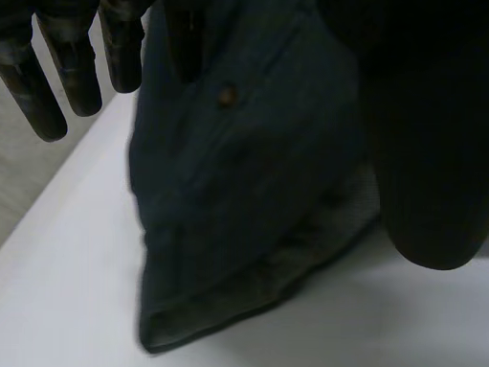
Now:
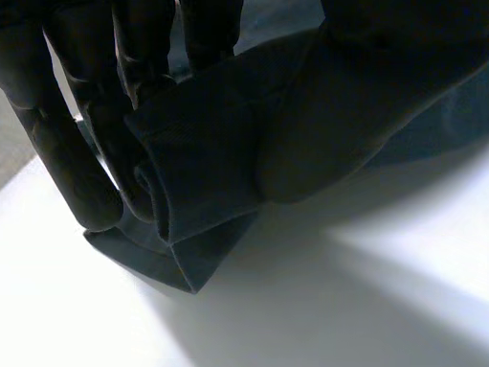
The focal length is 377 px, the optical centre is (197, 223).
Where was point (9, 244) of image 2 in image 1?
out of view
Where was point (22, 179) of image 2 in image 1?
out of view
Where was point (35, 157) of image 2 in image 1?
out of view
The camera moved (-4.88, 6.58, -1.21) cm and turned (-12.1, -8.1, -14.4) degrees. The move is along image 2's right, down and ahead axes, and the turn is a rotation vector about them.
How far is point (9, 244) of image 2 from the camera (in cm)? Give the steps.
Match in image 1: out of view, so can't triangulate
Depth ≈ 48.6 cm
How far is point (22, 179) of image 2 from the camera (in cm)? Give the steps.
Match in image 1: out of view, so can't triangulate
Depth ≈ 58.7 cm
